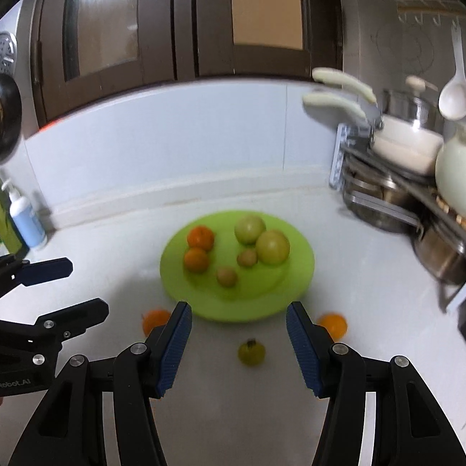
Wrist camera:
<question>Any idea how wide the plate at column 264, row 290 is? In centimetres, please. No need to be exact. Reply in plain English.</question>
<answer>About 22 centimetres across.</answer>
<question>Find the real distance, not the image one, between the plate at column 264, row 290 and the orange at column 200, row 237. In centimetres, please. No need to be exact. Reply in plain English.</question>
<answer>Looks like 12 centimetres.</answer>
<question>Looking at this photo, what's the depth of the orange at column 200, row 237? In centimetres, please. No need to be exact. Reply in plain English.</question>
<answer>The depth is 32 centimetres.</answer>
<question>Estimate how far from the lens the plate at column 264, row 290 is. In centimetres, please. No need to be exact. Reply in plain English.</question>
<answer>I'd estimate 28 centimetres.</answer>
